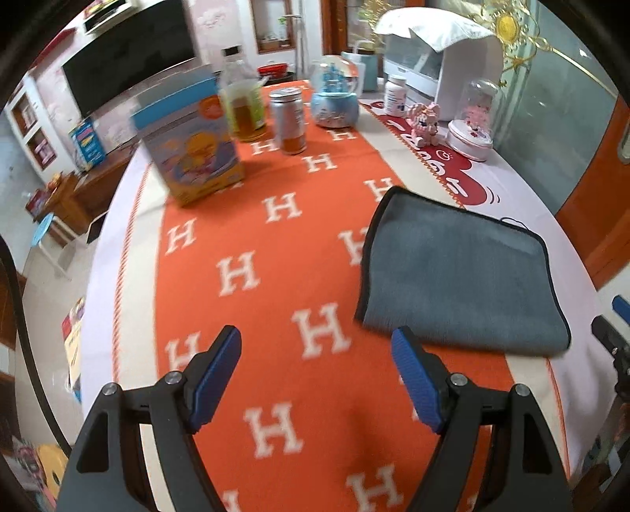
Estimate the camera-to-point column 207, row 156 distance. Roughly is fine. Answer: 0.29 m
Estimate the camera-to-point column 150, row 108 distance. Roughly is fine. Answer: 0.20 m
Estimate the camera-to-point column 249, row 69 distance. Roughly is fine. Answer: 0.31 m
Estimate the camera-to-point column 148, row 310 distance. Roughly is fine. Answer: 0.25 m
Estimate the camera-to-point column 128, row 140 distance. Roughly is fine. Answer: 1.44 m
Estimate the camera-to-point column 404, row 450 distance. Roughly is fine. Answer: 0.16 m
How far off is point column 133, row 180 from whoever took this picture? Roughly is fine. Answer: 0.40 m
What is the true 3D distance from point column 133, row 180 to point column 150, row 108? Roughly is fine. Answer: 0.29 m
